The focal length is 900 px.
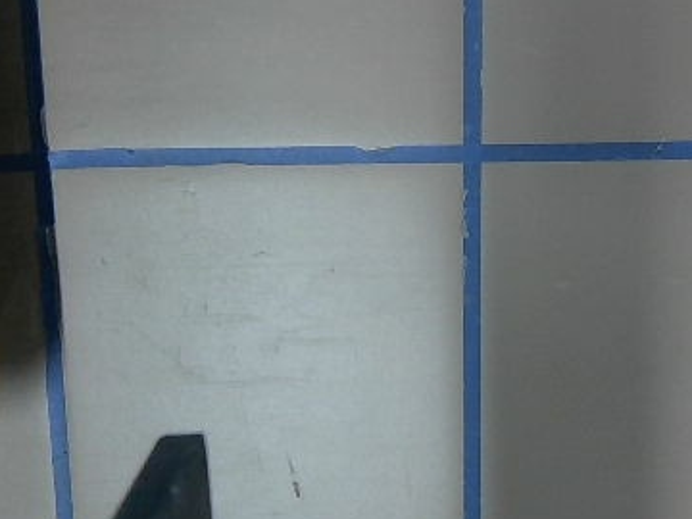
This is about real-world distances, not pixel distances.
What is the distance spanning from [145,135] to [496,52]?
0.637 ft

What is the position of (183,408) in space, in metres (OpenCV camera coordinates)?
(-0.091, 0.084, 0.519)

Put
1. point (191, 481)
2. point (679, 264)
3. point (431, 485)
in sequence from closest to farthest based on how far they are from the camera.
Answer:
point (191, 481) → point (679, 264) → point (431, 485)

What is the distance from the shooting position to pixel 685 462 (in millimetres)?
497

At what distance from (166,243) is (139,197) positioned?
0.029 meters

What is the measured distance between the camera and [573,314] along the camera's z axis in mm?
489

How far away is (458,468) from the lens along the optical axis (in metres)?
0.510

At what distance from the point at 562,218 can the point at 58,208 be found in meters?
0.276

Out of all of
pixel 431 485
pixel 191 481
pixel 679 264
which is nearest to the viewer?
pixel 191 481

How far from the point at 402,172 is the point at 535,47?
96mm

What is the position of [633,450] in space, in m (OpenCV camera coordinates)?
(0.162, 0.108, 0.499)

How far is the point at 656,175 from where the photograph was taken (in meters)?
0.472

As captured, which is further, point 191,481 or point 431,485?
point 431,485

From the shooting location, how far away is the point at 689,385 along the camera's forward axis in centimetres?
49.0

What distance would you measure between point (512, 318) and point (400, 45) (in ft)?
0.525

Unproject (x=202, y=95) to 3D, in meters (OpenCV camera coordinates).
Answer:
(-0.076, -0.088, 0.487)

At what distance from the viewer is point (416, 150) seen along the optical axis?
48.2cm

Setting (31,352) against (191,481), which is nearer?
(191,481)

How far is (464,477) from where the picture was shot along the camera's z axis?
0.511 m

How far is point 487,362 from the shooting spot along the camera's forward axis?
498 mm

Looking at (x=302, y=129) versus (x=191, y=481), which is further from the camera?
(x=302, y=129)

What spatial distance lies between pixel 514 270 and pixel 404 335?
0.232 ft

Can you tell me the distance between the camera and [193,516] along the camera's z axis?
137 millimetres
